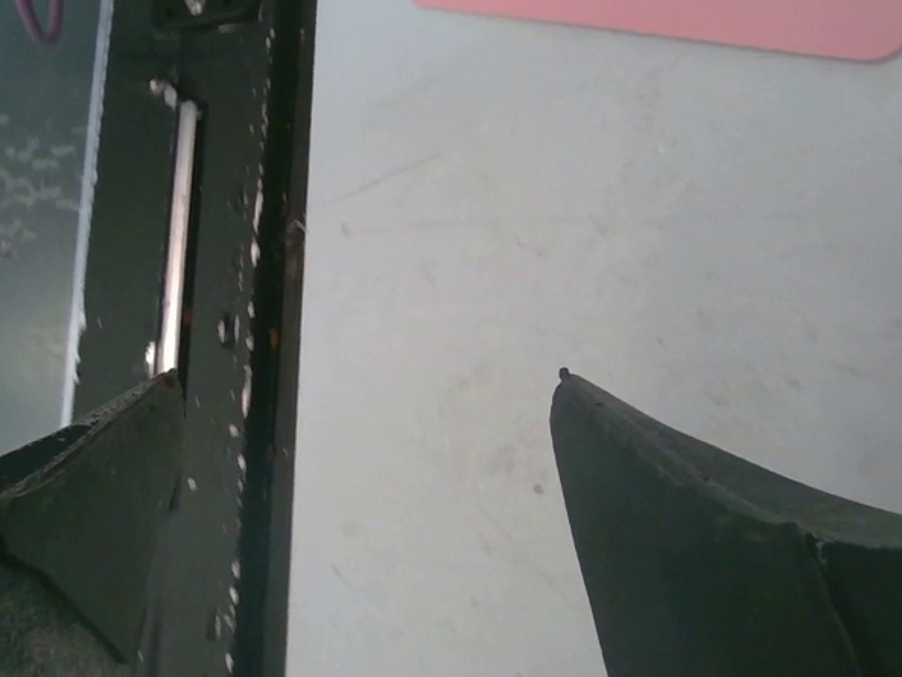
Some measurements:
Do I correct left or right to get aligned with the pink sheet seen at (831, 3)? Right.
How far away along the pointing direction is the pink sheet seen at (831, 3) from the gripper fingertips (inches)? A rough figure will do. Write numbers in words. Seven inches.
